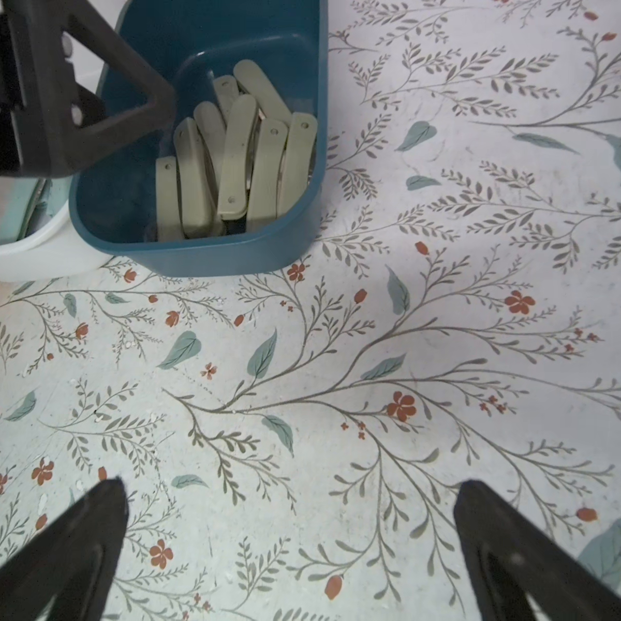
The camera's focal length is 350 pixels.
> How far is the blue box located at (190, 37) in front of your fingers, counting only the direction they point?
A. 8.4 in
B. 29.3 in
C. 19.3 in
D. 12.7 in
D.
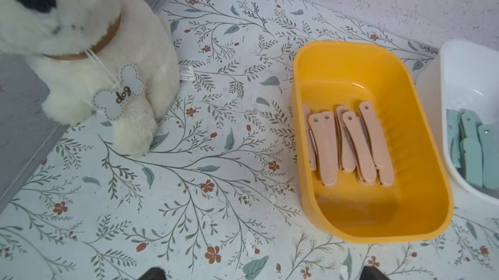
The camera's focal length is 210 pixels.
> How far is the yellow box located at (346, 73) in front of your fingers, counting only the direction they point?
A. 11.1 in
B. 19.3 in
A.
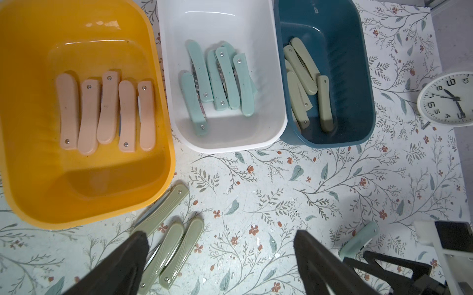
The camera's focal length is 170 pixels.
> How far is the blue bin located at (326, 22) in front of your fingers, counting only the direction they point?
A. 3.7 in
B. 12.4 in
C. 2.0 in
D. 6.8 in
B.
